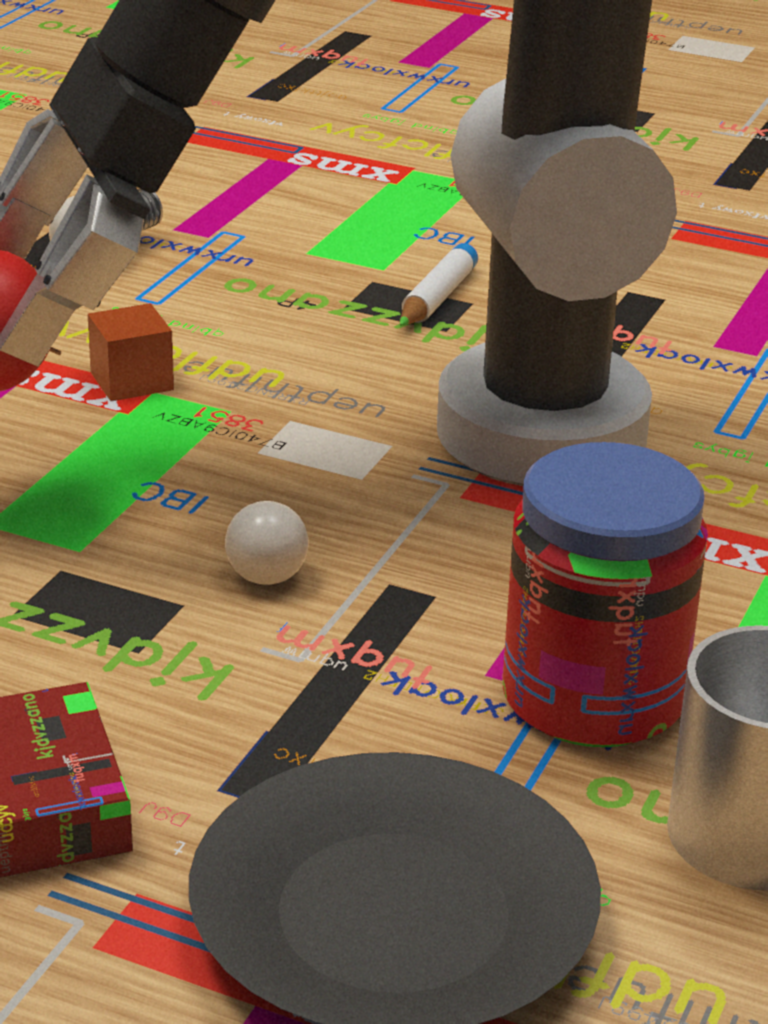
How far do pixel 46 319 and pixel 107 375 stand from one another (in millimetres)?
185

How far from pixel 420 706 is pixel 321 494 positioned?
18.5 centimetres

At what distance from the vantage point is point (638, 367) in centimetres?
118.7

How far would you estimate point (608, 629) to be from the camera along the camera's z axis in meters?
0.845

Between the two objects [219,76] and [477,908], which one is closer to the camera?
[477,908]

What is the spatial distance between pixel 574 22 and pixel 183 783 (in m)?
0.398

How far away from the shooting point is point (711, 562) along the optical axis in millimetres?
1012

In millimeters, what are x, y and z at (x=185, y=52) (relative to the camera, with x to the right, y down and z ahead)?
(-89, -206, 920)

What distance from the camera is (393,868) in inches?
31.85

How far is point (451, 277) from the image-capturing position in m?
1.250

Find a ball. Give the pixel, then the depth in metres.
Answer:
(266,542), 0.959 metres

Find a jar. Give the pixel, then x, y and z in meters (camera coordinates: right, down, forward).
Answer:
[603, 593], at (0.090, 0.033, 0.836)

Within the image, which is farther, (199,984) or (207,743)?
(207,743)

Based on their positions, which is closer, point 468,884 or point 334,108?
point 468,884

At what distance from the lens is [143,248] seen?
130.8cm

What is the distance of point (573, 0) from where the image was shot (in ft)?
3.133

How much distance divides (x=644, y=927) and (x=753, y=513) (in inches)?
12.58

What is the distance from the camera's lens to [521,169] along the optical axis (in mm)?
986

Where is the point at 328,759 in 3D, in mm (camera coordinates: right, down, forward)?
(-23, 102, 843)
